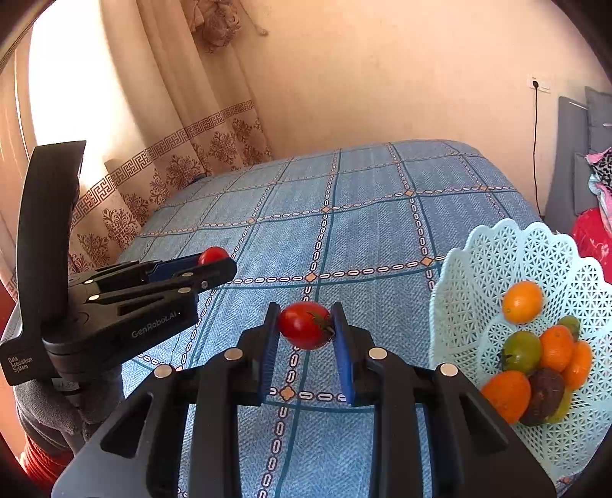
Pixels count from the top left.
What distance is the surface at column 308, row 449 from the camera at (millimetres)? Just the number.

129

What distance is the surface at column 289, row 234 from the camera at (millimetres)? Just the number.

332

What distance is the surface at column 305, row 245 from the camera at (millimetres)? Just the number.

302

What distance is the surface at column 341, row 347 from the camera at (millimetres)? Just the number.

89

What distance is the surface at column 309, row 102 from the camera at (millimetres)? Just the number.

982

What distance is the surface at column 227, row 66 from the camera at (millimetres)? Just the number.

836

